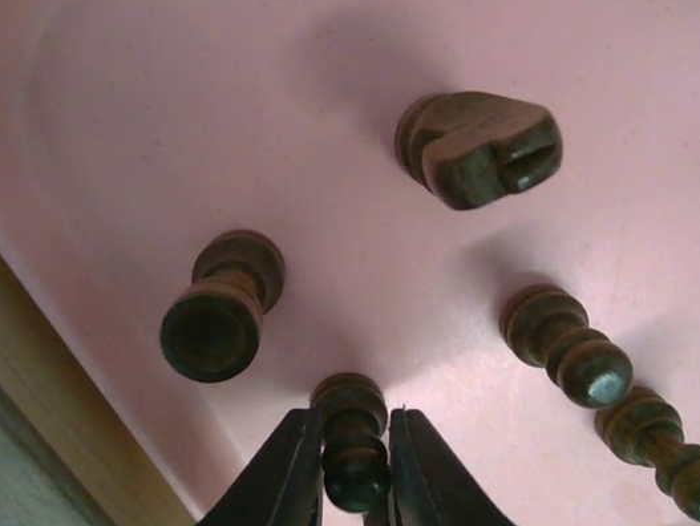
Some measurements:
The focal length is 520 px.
[request] Between the surface at (542, 125) and the surface at (59, 148), which is nearer the lens?
A: the surface at (542, 125)
B: the surface at (59, 148)
[reply] A: the surface at (542, 125)
[request] Work out how far the surface at (606, 76) is from the camera's viewpoint.
A: 2.5 centimetres
B: 9.4 centimetres
C: 4.9 centimetres
D: 1.3 centimetres
[reply] B: 9.4 centimetres
[request] Looking at this photo, what's the depth of the surface at (214, 12)?
A: 8.7 centimetres
B: 4.7 centimetres
[reply] A: 8.7 centimetres
[request] How much distance separates the camera from the surface at (525, 278)?
A: 10.4 centimetres
B: 17.6 centimetres
[reply] A: 10.4 centimetres
[request] At what distance from the camera does the surface at (638, 33) appear?
A: 5.2 centimetres
B: 1.7 centimetres
C: 3.0 centimetres
D: 9.2 centimetres
[reply] D: 9.2 centimetres
